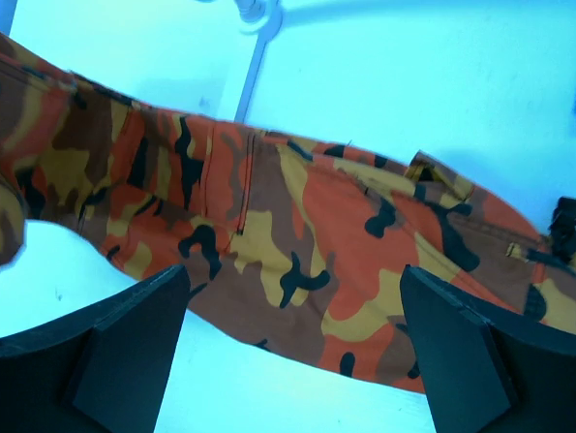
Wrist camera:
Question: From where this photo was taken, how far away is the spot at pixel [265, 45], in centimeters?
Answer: The camera is 49.9 centimeters from the spot at pixel [265, 45].

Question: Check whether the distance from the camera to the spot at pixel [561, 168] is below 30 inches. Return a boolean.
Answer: true

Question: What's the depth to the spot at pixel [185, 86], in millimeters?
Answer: 540 millimeters, roughly.

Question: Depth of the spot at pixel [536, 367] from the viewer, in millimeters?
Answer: The spot at pixel [536, 367] sits about 63 millimeters away.

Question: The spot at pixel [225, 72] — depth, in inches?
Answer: I'd estimate 20.4 inches.

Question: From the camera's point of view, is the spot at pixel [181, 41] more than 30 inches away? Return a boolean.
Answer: false

